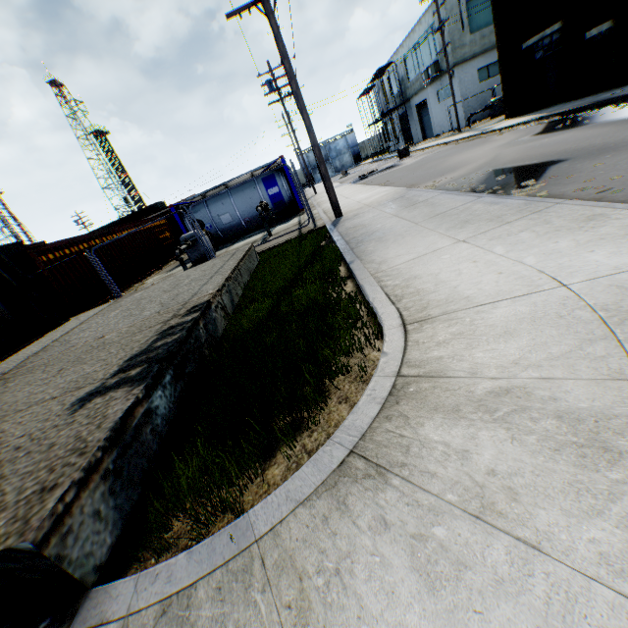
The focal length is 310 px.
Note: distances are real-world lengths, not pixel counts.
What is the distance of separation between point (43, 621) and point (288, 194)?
703 inches

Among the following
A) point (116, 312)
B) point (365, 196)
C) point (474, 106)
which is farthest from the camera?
point (474, 106)

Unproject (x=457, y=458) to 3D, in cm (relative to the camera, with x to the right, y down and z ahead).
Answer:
(76, 76, 166)

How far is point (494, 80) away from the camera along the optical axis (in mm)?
26984

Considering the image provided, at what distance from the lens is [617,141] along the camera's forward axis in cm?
654

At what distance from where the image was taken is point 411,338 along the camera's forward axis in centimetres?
279

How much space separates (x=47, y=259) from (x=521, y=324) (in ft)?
48.5

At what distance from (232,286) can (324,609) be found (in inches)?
211

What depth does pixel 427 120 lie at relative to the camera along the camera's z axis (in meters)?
35.7

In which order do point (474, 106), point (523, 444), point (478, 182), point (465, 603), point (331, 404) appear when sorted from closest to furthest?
1. point (465, 603)
2. point (523, 444)
3. point (331, 404)
4. point (478, 182)
5. point (474, 106)

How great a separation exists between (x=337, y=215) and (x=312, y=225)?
117 cm

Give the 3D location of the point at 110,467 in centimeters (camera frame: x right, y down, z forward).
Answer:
(-142, 107, 220)

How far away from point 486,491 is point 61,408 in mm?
3691

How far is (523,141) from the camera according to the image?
11086 millimetres

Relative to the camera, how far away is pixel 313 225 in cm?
1124

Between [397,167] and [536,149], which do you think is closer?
[536,149]

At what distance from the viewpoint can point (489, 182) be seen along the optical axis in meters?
7.74

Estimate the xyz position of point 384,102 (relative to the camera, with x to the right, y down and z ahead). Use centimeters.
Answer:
(846, -2549, 3784)

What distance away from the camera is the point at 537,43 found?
16.1 metres

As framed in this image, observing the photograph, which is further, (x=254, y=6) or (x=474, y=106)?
(x=474, y=106)

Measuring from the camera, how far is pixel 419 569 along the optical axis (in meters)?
1.30

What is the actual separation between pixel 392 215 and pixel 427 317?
527 cm
